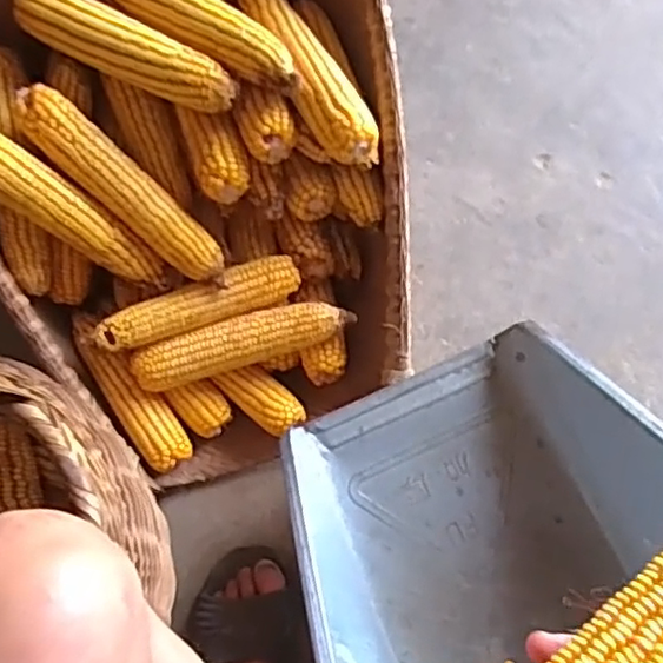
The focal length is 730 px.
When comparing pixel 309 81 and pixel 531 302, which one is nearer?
pixel 309 81

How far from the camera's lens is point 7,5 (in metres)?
0.736

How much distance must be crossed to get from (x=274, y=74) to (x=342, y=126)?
7.5cm

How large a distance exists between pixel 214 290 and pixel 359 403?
185 mm

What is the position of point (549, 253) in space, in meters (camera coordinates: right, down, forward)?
(0.263, -0.088, 0.913)

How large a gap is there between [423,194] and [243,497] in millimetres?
433

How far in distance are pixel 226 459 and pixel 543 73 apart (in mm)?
648

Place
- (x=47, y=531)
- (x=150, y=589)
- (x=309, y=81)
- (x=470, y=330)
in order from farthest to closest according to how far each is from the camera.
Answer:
(x=470, y=330)
(x=309, y=81)
(x=150, y=589)
(x=47, y=531)

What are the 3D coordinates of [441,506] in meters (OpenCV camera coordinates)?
(0.113, 0.183, 0.740)

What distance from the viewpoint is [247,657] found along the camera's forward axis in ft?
2.323

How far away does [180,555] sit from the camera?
795mm

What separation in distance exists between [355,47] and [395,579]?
525 mm

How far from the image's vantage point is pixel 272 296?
2.548 ft

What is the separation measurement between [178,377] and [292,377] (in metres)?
0.131

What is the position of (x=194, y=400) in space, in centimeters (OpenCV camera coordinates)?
(-14.9, 7.9, 80.1)

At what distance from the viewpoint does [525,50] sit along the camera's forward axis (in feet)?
3.402

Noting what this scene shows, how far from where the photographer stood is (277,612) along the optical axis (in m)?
0.726

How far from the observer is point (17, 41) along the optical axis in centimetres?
76.4

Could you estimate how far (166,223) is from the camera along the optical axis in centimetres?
73.0

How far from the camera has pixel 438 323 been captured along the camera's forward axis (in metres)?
0.875

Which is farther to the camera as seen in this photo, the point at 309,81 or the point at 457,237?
the point at 457,237

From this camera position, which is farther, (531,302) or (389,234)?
(531,302)

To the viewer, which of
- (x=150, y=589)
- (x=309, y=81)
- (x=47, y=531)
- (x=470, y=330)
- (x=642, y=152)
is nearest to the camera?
(x=47, y=531)
